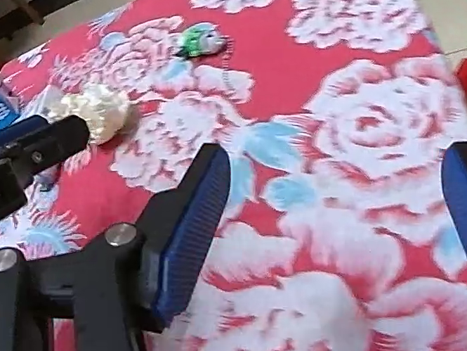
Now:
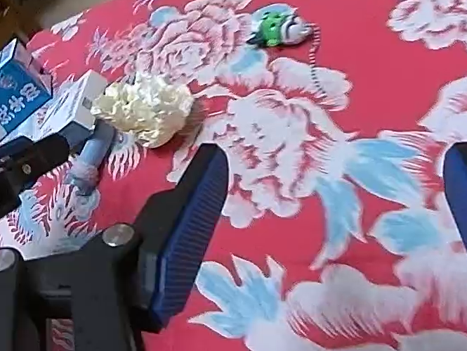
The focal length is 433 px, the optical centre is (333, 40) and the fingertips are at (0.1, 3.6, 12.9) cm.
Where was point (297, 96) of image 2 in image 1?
[212, 95]
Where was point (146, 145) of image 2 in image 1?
[94, 143]
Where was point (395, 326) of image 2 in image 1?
[278, 269]
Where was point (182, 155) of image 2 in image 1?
[123, 149]
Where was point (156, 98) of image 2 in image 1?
[98, 99]
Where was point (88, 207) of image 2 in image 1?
[48, 200]
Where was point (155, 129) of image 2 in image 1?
[99, 127]
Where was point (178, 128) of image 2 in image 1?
[119, 126]
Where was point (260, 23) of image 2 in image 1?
[185, 38]
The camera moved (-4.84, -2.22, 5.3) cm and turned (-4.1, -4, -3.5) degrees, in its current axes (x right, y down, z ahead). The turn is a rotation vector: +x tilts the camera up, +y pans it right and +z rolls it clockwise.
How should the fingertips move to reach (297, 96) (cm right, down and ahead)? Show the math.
Same point in image 1: (212, 95)
Lens distortion: too large to triangulate
Estimated depth: about 27.1 cm
Right of the camera = (x - centre x) * depth / focal length = (297 - 333) * 27.1 / 433 = -2.3 cm
Down from the camera = (y - centre y) * depth / focal length = (96 - 40) * 27.1 / 433 = 3.5 cm
Offset = (right, down, depth) - fingertips = (-2.3, 3.5, 27.1) - (0.1, 3.6, 12.9) = (-2.4, -0.1, 14.2) cm
Is that point where the fingertips would close? no
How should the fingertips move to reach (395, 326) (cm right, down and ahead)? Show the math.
Same point in image 1: (278, 269)
Lens distortion: too large to triangulate
Estimated depth: about 15.9 cm
Right of the camera: about 2.7 cm
Down from the camera: about 12.5 cm
Offset = (right, down, depth) - fingertips = (2.7, 12.5, 15.9) - (0.1, 3.6, 12.9) = (2.6, 8.9, 3.0) cm
Is that point where the fingertips would close? no
